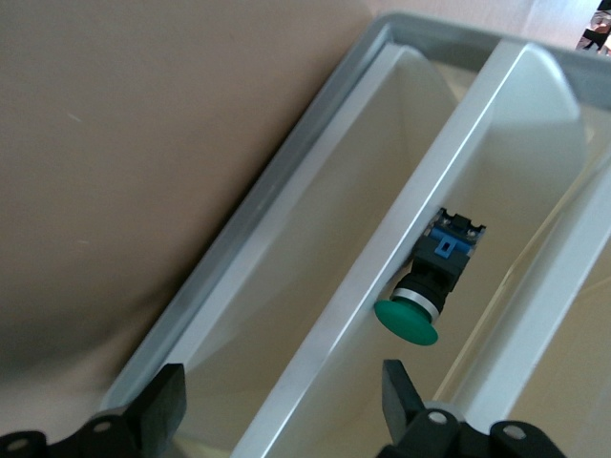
Question: Is the pointing axis of your fingers within 0.04m of the green-capped button seen at [420, 301]? Reply YES or NO. Don't guess: give 'None' if it isn't shown.
Answer: NO.

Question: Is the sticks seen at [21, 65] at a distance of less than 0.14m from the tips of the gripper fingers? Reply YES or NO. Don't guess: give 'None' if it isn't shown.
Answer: None

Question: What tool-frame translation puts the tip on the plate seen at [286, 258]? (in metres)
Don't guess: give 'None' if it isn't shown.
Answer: None

